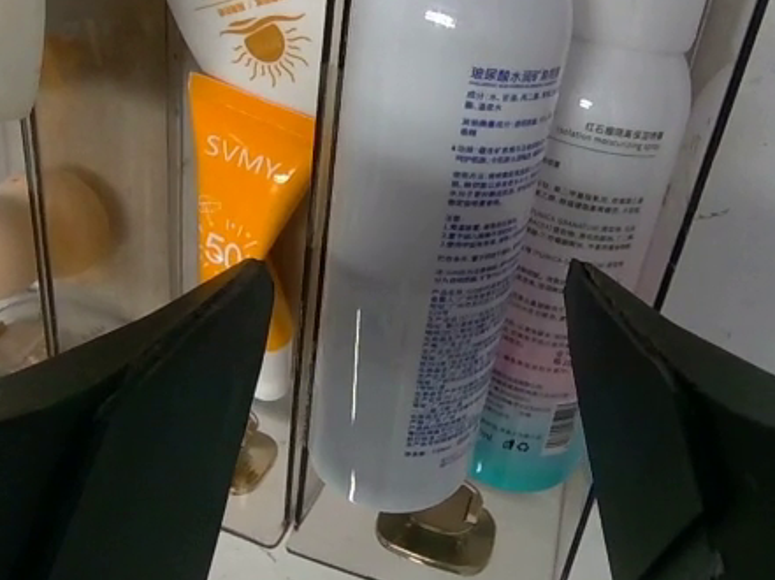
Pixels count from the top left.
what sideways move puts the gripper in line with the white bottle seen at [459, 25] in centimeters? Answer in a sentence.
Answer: The side-to-side move that centers the gripper on the white bottle seen at [459, 25] is 0.8 cm right.
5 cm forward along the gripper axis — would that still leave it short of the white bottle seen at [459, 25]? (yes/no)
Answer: no
